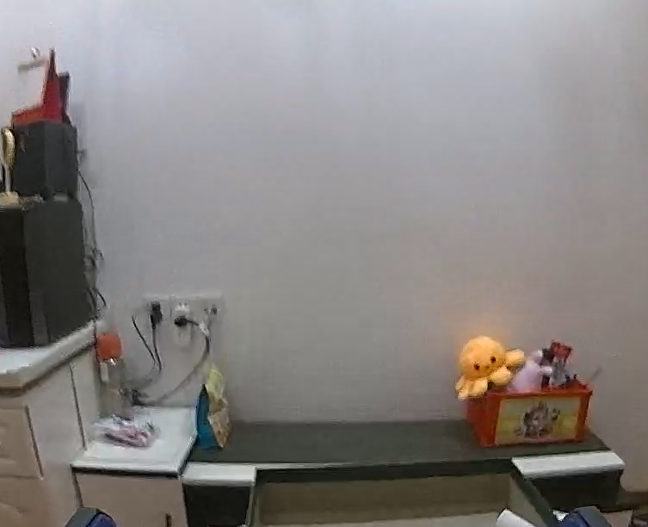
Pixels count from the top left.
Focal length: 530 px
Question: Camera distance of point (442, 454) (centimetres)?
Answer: 129.7 centimetres

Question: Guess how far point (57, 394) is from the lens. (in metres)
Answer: 1.141 metres

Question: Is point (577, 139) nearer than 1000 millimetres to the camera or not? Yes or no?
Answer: no

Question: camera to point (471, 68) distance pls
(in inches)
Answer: 57.4 inches

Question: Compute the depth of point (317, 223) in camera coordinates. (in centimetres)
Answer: 148.6 centimetres

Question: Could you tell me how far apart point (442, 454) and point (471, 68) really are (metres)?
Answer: 1.097 metres

